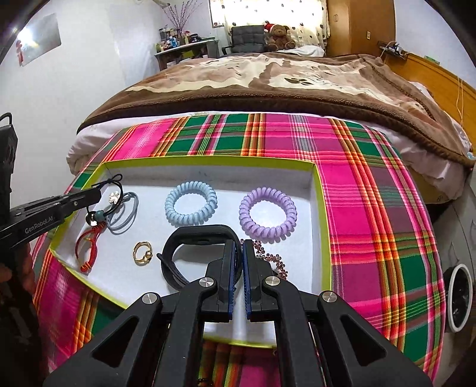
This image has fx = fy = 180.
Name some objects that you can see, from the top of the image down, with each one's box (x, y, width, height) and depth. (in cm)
1. brown blanket: [78, 53, 396, 114], 65.1 cm
2. black hair tie: [86, 173, 38, 53], 16.6 cm
3. light blue spiral hair tie: [165, 181, 52, 45], 16.8 cm
4. purple spiral hair tie: [239, 187, 58, 52], 15.2 cm
5. red string bracelet: [75, 222, 31, 51], 16.7 cm
6. beaded bracelet: [240, 239, 49, 41], 12.9 cm
7. gold ring: [133, 241, 20, 23], 14.7 cm

